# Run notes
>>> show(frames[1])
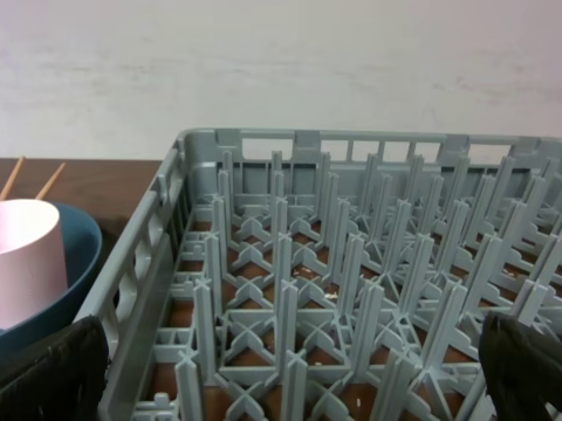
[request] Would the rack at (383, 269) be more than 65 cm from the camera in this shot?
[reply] No
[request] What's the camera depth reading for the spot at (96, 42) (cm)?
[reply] Approximately 51.6 cm
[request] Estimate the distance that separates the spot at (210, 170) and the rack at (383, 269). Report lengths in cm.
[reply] Approximately 21.9 cm
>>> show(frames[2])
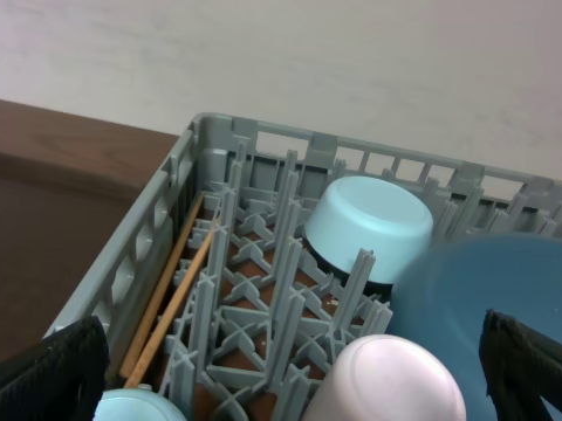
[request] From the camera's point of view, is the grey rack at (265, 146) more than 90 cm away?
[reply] No
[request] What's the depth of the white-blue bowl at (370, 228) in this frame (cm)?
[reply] Approximately 30.2 cm
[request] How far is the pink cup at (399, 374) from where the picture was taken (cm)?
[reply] Approximately 16.3 cm
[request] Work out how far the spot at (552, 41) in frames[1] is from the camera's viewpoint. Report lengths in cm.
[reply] Approximately 52.8 cm
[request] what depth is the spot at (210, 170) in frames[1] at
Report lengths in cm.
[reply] Approximately 43.4 cm
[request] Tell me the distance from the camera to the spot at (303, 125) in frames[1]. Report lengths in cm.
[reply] Approximately 57.9 cm
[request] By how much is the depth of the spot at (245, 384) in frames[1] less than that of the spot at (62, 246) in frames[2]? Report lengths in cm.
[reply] 8.5 cm
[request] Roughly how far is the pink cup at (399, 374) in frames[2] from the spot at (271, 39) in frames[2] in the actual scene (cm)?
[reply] Approximately 48.8 cm
